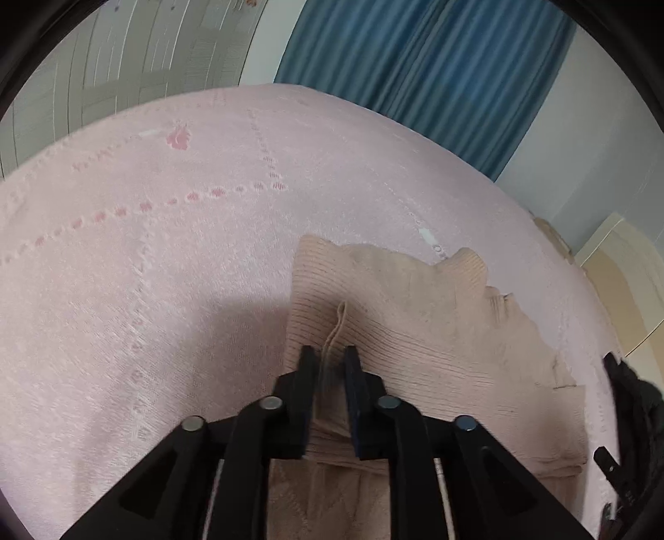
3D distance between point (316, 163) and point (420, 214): 173 millimeters.
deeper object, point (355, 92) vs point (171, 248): Point (355, 92).
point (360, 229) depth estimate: 263 millimeters.
